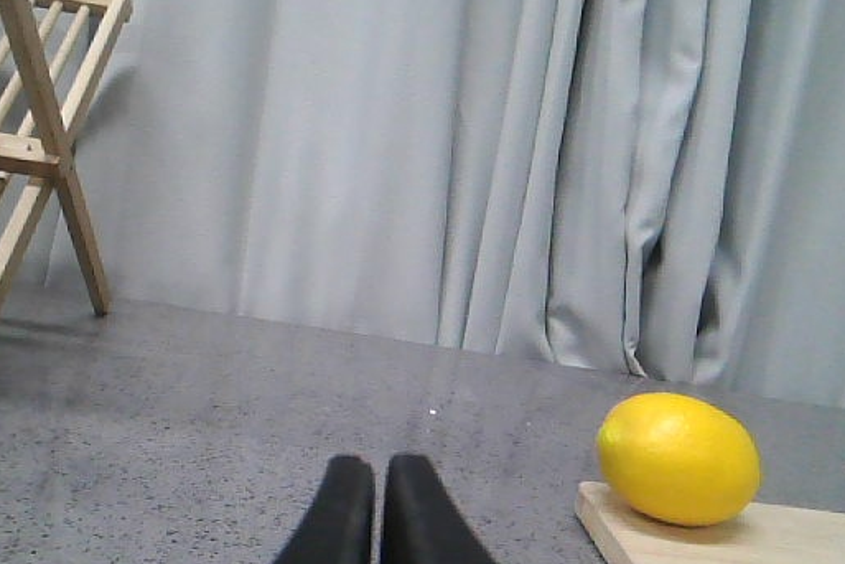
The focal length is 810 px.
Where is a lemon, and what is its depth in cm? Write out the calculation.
Pixel: (677, 457)
Opposite edges: (652, 519), (704, 403)
Size in pixels = sqrt((704 - 652)^2 + (519 - 403)^2) = 127 px
Actual size: about 6.3 cm
Depth = focal length * actual size / size in pixels = 810 * 6.3 / 127 = 40.2 cm
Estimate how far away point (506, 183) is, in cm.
74.9
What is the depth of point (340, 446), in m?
0.497
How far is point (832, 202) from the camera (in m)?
0.786
